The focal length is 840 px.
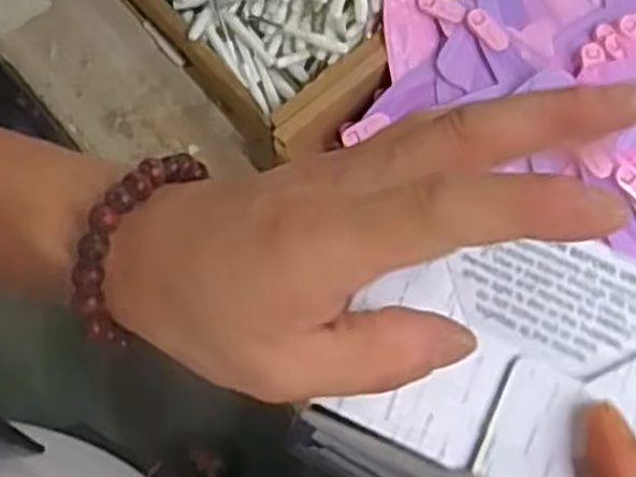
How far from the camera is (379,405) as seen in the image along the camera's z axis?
252mm

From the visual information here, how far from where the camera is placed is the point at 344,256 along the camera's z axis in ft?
0.678

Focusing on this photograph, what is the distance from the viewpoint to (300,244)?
0.699 feet

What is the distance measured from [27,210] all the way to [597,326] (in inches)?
6.95

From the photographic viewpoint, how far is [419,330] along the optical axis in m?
0.237

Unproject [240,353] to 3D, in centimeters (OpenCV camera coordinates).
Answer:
(-2.1, 3.0, 23.1)

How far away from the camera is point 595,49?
59.4 centimetres

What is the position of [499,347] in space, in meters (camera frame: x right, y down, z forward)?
(0.054, 0.031, 0.258)

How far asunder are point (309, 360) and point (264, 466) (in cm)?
102.8

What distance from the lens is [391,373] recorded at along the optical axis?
23.6 centimetres

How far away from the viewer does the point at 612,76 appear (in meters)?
0.587

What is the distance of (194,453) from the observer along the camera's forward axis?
1.229 meters

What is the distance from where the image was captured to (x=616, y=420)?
24.2cm

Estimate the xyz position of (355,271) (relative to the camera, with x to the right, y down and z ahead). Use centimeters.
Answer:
(0.9, 0.7, 21.0)
